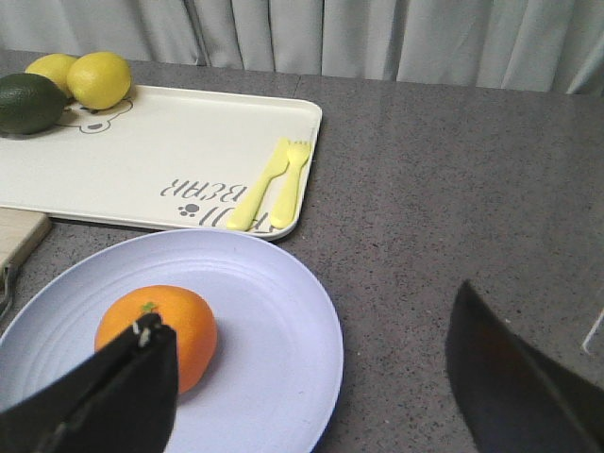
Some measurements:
> What's the planar correction from the current tool axis to the plate at column 265, row 396? (in centimeters) Leave out the unit. Use signs: + is right and down.
(-2.6, +15.0)
> Please report the distance between the fingertips and the tray at column 168, row 159. (in centimeters) Leave out the unit.
43.5
> Would moving the gripper 30 cm in its pointing direction leave it still before the plate at column 265, row 396?
no
